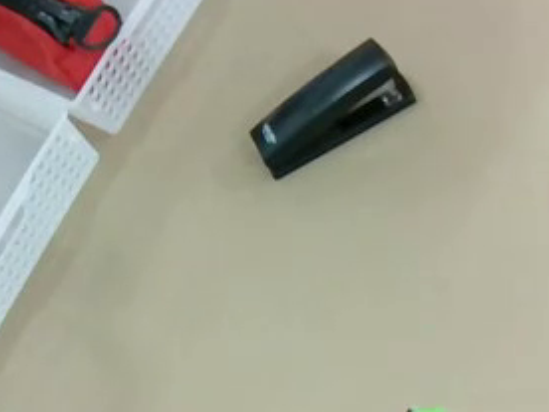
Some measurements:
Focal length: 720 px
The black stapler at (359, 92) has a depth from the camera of 0.474m.
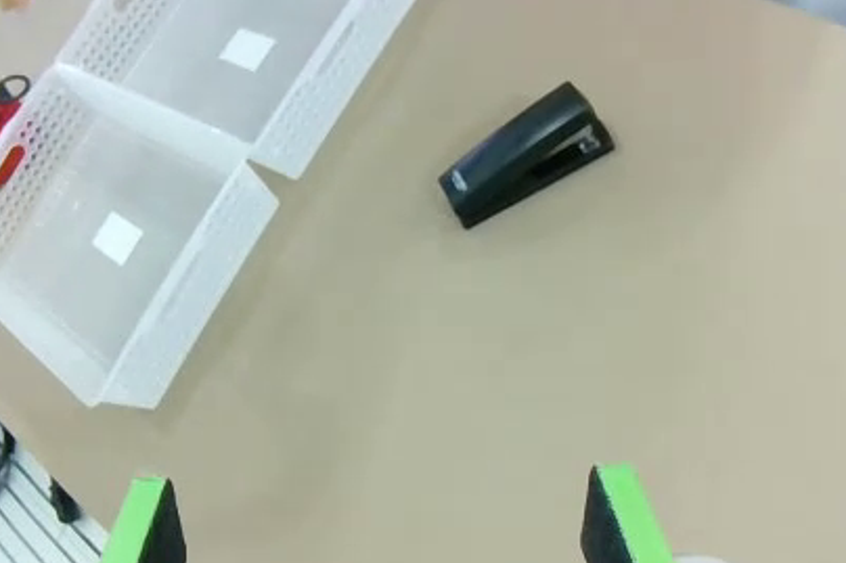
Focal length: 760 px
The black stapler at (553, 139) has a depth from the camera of 0.473m.
